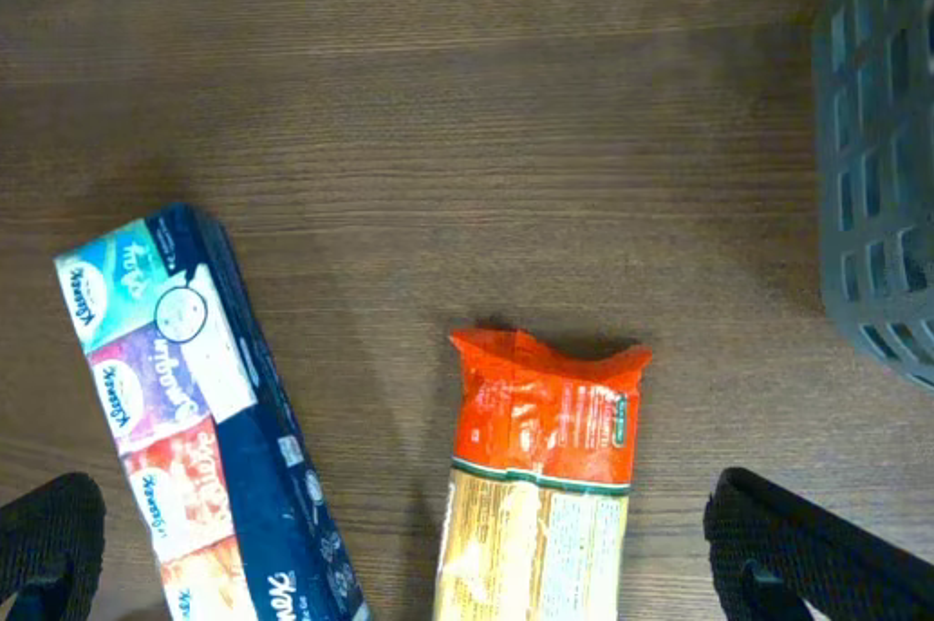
1. Side offset from my fingertips to the long orange-topped pasta packet seen at x=548, y=428, in inches? Digits only. Positive means right.
2.3
2. What distance along the pointing axis separates the jaws from the long orange-topped pasta packet seen at x=548, y=428, in inches? Digits only.
5.6
